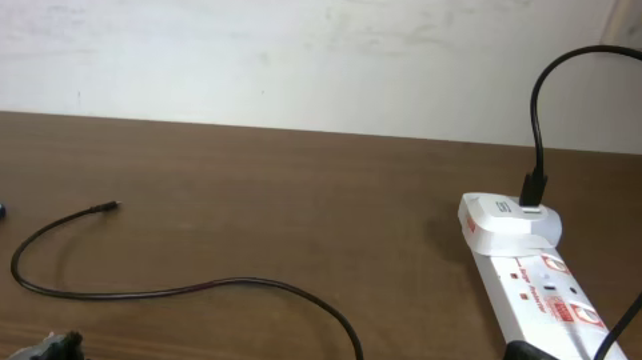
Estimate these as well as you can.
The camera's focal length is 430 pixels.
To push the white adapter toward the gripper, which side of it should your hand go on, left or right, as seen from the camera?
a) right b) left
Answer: a
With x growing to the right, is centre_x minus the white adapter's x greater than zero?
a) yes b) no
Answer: b
